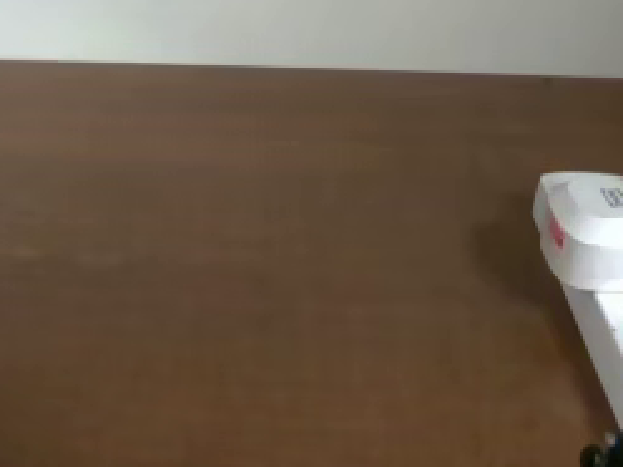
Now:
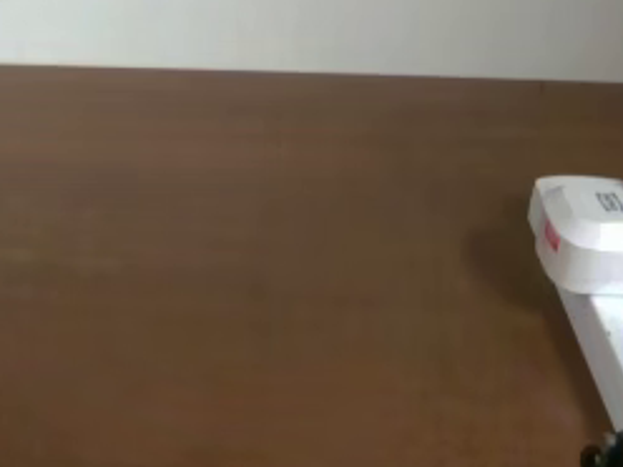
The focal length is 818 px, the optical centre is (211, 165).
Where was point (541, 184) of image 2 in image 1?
[546, 180]
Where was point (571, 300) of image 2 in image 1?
[576, 296]
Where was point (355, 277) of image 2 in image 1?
[359, 273]
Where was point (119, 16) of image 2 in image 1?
[122, 11]
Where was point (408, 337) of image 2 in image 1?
[412, 333]
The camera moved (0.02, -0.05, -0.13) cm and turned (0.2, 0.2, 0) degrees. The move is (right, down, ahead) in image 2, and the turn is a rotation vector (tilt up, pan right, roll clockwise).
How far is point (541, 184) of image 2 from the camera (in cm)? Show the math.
In image 1: (546, 180)
Lens distortion: small
Without the rotation = (546, 180) rotated by (-0.2, -0.2, 0) degrees = (543, 183)
Shift in x = 543 - 541 = 2 px, too small to triangulate
Estimated depth ≈ 42.8 cm
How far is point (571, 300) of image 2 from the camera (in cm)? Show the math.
In image 1: (576, 296)
Lens distortion: small
Without the rotation = (576, 296) rotated by (-0.2, -0.2, 0) degrees = (573, 299)
Shift in x = 573 - 571 = 2 px, too small to triangulate
Estimated depth ≈ 36.5 cm
